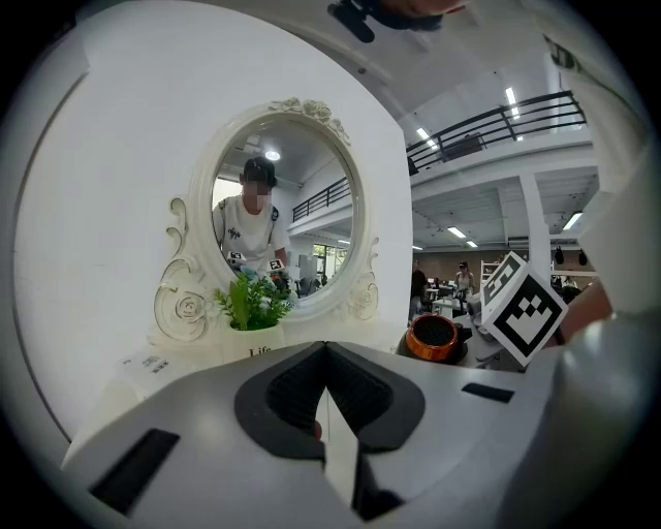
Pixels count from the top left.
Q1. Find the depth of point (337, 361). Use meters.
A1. Approx. 0.090 meters

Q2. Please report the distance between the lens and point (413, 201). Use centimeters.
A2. Approx. 279.8 centimeters

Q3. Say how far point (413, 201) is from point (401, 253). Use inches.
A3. Approx. 110.1 inches

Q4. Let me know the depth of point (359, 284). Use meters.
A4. Approx. 0.528 meters

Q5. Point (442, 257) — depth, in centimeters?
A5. Approx. 548.2 centimeters

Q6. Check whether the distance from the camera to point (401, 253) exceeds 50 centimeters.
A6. Yes

